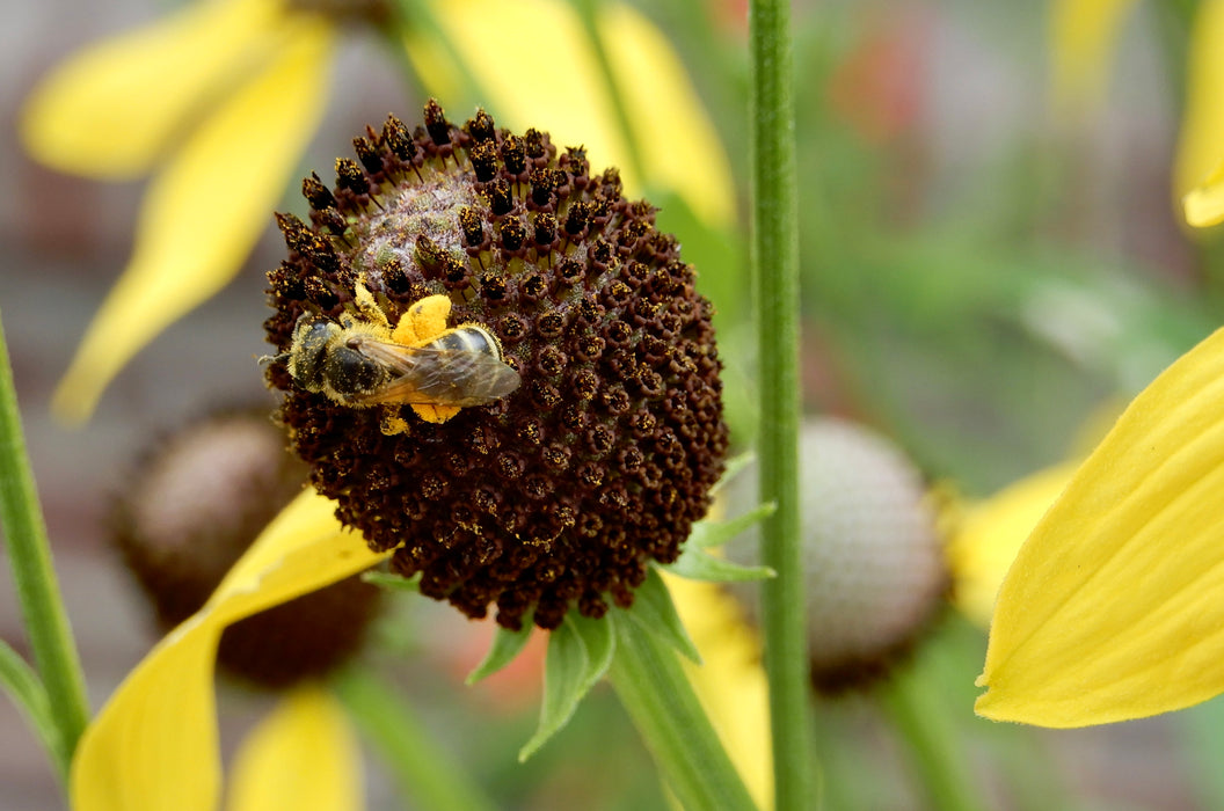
Q1. Roughly how much farther back than the flower disk florets at x=548, y=323 is the drooping yellow petal at x=206, y=209?
1. 0.098 m
2. 0.055 m
3. 0.031 m
A1. 2

Q2. Given the green sepal at x=570, y=672 and the surface at x=286, y=97, return the one farther from the camera.
1. the green sepal at x=570, y=672
2. the surface at x=286, y=97
A2. 2

Q3. How far is the drooping yellow petal at x=206, y=209 to the surface at x=286, y=97? Use meters.
A3. 0.012 m

Q4. Is the gap between the camera and the surface at x=606, y=293 smaller than 0.1 m?
1. Yes
2. No
A4. 1

Q5. Give me the depth of the surface at x=549, y=306.
1. 0.316 m
2. 0.081 m
3. 0.160 m
A5. 2

Q6. At what distance from the camera does the surface at x=657, y=651 appear?
1. 0.205 m
2. 0.086 m
3. 0.056 m
4. 0.133 m
A6. 2

